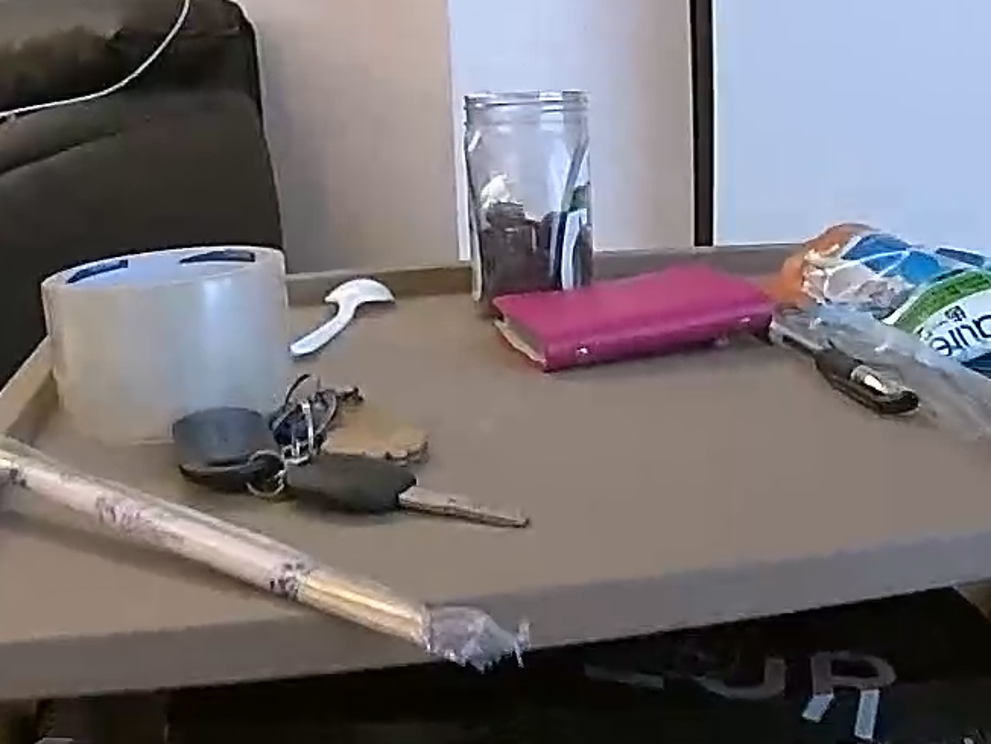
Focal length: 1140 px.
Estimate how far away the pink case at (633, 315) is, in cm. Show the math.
Real size ≈ 11.3 cm
Opposite edges: (505, 337), (764, 294)
Apparent size = sqrt((764 - 505)^2 + (337 - 294)^2) = 263 px
Depth = focal length * real size / apparent size = 1140 * 11.3 / 263 = 49.0 cm
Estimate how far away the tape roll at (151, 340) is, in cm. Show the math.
Real size ≈ 8.8 cm
Opposite edges: (51, 359), (287, 329)
Apparent size = sqrt((287 - 51)^2 + (359 - 329)^2) = 238 px
Depth = focal length * real size / apparent size = 1140 * 8.8 / 238 = 42.2 cm
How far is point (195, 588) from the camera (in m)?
0.28
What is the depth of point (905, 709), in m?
0.33
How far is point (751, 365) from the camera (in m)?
0.44
